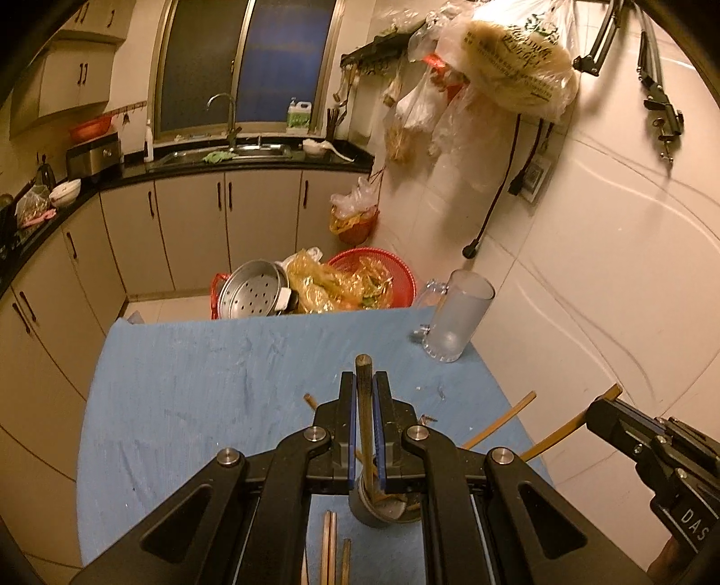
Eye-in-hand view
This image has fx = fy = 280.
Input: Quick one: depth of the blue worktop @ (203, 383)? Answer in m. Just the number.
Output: 0.346
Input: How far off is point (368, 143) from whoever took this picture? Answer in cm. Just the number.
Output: 123.7
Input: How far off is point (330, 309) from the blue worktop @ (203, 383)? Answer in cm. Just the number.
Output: 46.9
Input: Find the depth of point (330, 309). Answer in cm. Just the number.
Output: 78.0
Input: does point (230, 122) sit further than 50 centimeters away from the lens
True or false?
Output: true
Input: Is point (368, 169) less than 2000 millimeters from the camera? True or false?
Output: true
